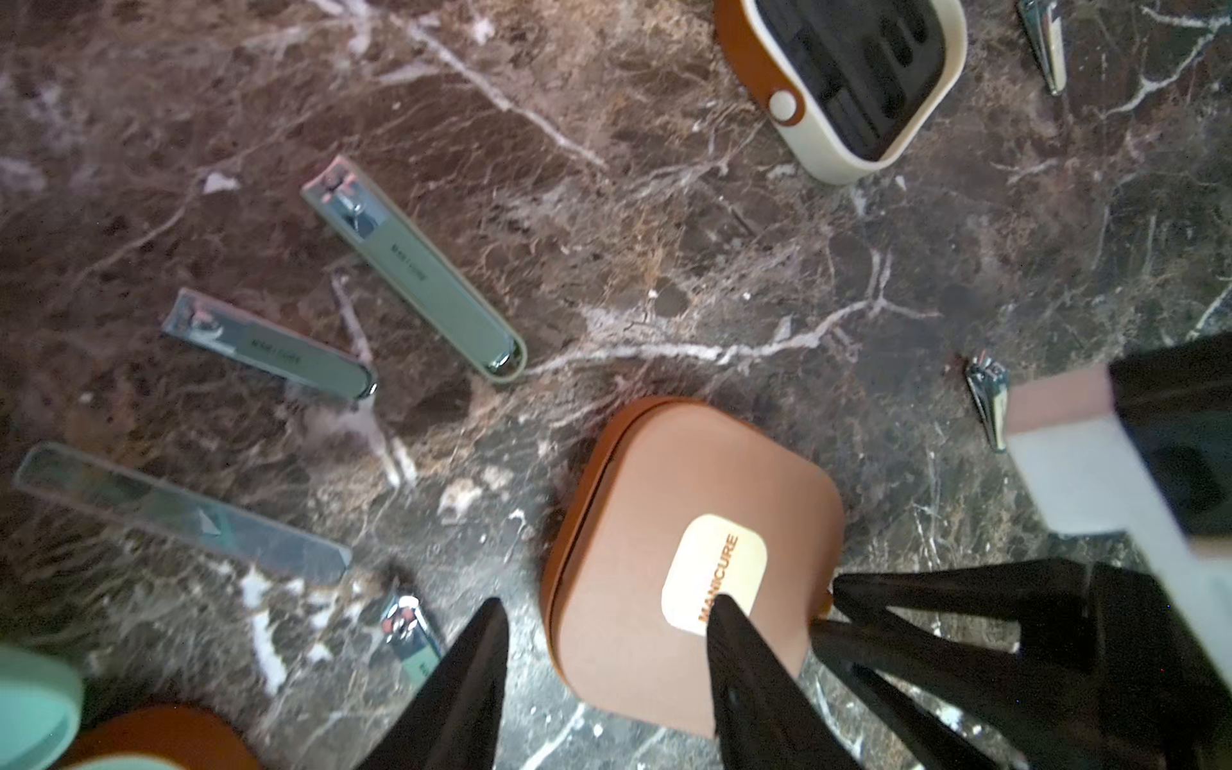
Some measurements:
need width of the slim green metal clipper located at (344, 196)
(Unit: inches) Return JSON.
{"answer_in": 0.7}
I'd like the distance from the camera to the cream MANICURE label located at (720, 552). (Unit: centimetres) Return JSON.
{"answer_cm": 16.1}
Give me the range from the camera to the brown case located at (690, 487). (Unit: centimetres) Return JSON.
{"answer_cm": 15.7}
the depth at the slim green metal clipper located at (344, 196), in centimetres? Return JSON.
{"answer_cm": 13.4}
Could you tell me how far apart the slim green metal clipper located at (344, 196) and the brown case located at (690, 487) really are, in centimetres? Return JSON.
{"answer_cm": 14.6}
